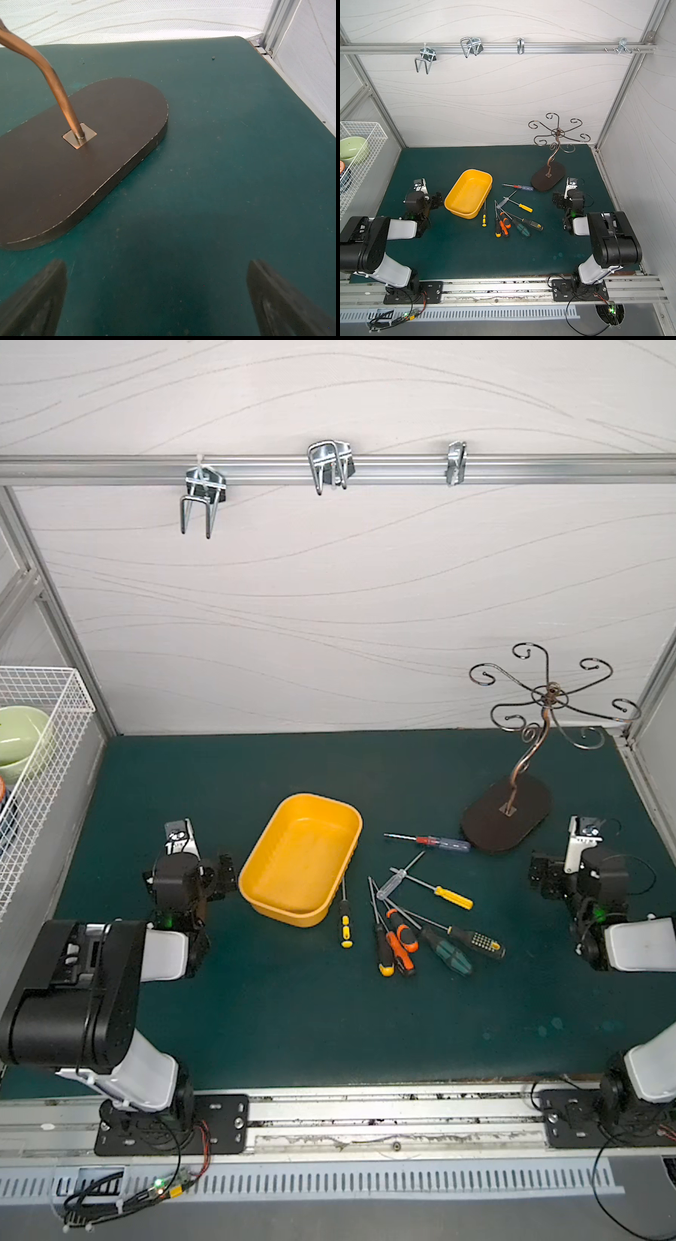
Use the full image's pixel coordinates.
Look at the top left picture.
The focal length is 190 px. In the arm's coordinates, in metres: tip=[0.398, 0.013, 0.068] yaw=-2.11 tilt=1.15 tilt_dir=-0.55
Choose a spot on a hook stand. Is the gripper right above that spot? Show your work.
Hook stand: pixel (53, 168)
Where the gripper would land: (154, 293)
Gap right in the image ≈ -0.093 m
Gap up in the image ≈ 0.088 m
Image right, in the arm's axes = (cos(yaw), sin(yaw)) = (cos(-2.11), sin(-2.11)) = (-0.513, -0.858)
Image up, in the arm's axes = (-sin(yaw), cos(yaw)) = (0.858, -0.513)
Move = gap right × image right + gap up × image up = -0.093 × (-0.513, -0.858) + 0.088 × (0.858, -0.513) = (0.123, 0.035) m
Goal = tip + move = (0.398, 0.013) + (0.123, 0.035) = (0.521, 0.048) m
Distance to move = √(0.123² + 0.035²) = 0.128 m
Lined up (within 0.02 m)? 0.128 ≥ 0.02, so no
